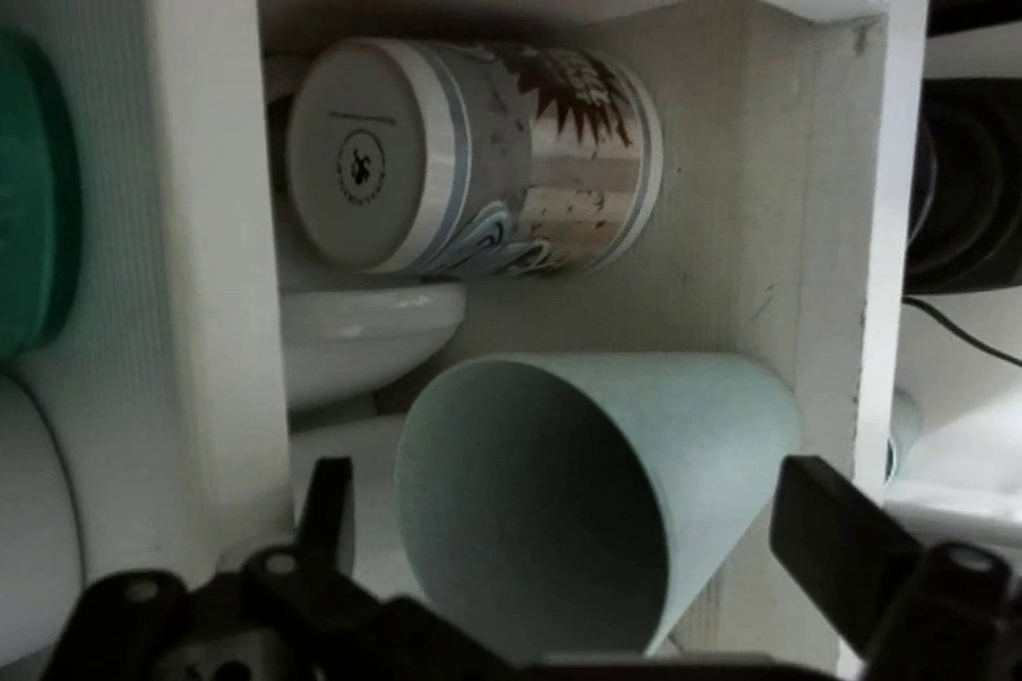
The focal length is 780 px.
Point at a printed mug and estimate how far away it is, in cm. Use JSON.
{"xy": [476, 161], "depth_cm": 23.1}
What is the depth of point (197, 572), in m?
0.140
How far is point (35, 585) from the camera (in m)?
0.175
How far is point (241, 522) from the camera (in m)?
0.140
